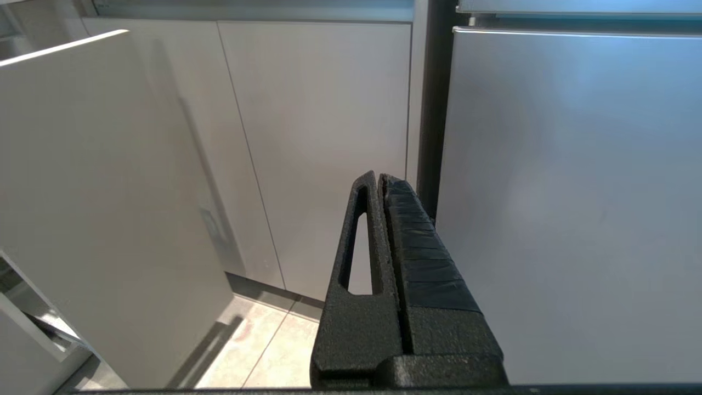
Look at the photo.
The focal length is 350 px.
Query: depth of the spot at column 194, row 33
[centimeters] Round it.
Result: 57 cm.
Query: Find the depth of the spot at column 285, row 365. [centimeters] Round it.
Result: 87 cm.
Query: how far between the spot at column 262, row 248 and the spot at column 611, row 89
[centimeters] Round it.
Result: 74 cm.
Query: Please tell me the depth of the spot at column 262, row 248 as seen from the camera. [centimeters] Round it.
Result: 86 cm.
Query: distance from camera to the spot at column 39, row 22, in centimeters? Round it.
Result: 64 cm.
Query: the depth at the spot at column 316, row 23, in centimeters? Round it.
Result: 49 cm.
